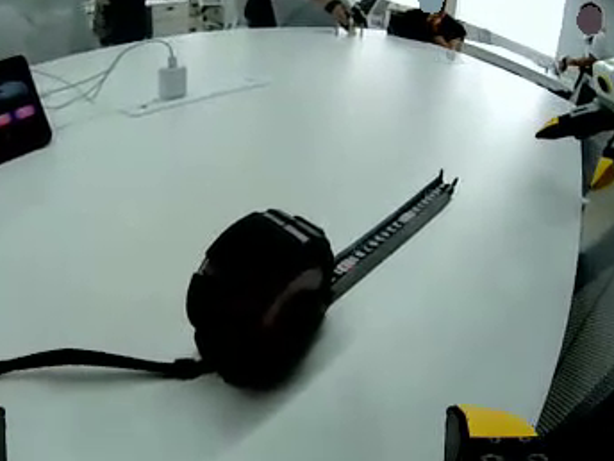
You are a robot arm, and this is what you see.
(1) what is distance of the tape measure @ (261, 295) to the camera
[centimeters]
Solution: The depth is 17.0 centimeters.
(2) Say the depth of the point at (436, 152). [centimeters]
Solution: It's 54.2 centimeters away.
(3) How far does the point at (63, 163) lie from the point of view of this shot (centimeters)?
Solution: Maybe 37.3 centimeters.
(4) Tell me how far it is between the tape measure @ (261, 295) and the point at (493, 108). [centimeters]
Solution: Estimated: 94.2 centimeters.
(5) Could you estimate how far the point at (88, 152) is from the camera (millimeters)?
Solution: That's 401 millimeters.
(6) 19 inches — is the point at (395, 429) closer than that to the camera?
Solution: yes
